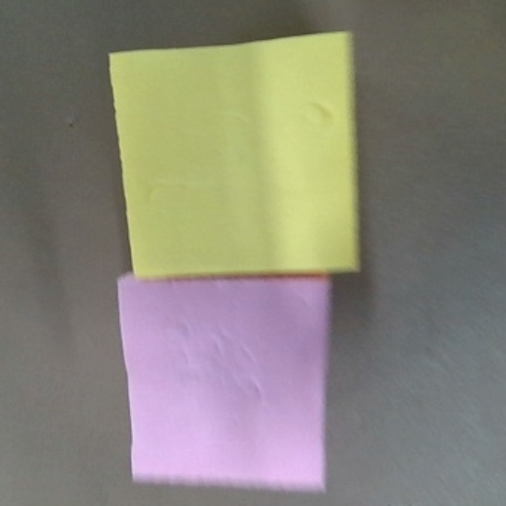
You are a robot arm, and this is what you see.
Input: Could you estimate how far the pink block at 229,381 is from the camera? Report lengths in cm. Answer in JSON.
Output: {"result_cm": 17.0}
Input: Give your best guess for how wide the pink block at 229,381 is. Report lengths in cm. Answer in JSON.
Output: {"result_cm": 5.8}
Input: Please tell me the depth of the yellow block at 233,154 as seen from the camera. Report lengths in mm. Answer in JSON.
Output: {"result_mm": 151}
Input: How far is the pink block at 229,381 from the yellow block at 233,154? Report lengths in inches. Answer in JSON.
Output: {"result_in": 2.5}
